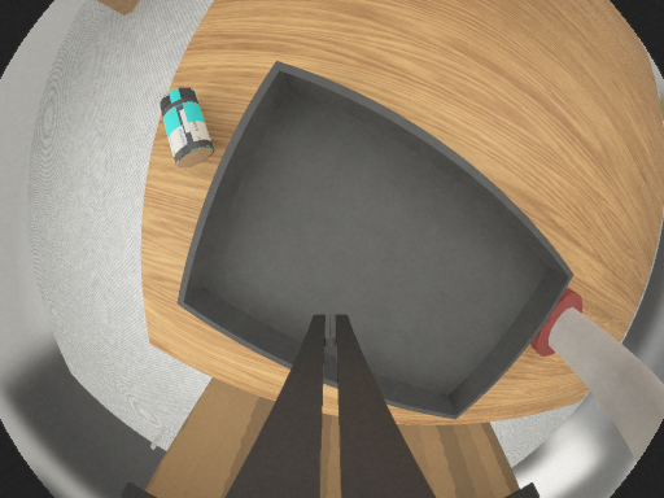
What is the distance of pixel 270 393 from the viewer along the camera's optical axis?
0.746 ft

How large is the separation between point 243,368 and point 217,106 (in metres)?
0.26

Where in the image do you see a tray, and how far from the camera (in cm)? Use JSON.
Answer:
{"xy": [367, 247], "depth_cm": 17.4}

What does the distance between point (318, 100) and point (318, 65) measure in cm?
3.4

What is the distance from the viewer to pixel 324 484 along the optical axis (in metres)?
0.32

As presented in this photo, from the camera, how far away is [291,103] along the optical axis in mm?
149

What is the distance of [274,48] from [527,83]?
23.8 centimetres

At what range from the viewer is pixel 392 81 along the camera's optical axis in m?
0.14

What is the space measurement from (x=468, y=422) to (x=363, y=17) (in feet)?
1.65

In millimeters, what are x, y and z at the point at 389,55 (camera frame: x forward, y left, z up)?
(136, -46, 155)

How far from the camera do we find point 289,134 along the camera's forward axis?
15.5 cm

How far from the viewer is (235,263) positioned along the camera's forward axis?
0.18 metres

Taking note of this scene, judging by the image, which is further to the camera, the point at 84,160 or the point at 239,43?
the point at 84,160

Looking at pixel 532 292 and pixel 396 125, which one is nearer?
pixel 396 125

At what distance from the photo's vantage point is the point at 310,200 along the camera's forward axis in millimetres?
167

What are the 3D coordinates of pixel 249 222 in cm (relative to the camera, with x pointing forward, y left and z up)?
(17.4, 6.5, 2.1)

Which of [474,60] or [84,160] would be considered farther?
[84,160]

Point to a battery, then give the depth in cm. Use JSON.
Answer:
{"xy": [186, 127], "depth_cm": 13.0}

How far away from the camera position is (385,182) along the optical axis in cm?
16.1
